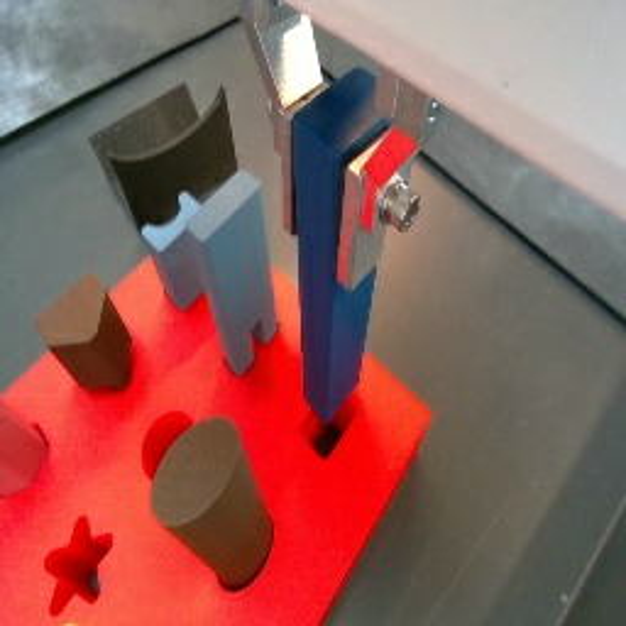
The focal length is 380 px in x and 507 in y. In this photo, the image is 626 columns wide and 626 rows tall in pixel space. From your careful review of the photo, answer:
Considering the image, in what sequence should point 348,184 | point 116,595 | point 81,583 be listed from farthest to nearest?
point 81,583, point 116,595, point 348,184

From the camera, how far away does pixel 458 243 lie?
373 millimetres

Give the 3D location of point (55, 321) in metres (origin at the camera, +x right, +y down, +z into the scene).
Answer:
(-0.149, 0.003, 0.225)

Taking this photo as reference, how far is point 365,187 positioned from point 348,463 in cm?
15.6

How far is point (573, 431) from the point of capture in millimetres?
286

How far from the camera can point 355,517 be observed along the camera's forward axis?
21.9cm

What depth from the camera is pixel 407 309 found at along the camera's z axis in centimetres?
34.2

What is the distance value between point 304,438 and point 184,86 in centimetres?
36.5

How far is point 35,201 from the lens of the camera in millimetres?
424

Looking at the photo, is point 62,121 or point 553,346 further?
point 62,121

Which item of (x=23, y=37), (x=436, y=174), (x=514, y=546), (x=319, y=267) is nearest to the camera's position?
(x=319, y=267)

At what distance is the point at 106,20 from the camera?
0.507m

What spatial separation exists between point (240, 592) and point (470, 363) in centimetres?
22.0

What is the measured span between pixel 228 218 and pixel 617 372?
0.321 meters

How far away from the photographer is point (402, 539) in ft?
0.848

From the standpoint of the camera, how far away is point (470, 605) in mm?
240

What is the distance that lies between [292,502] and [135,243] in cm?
27.2

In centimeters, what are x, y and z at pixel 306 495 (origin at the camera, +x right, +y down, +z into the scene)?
(0.1, 7.9, 22.6)

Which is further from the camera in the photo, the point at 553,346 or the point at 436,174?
the point at 436,174

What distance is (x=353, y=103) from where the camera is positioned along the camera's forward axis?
4.74 inches

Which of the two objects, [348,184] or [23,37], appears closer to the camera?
[348,184]

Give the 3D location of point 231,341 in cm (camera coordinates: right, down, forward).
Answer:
(-4.6, 1.2, 23.5)

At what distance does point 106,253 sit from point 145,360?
163 mm
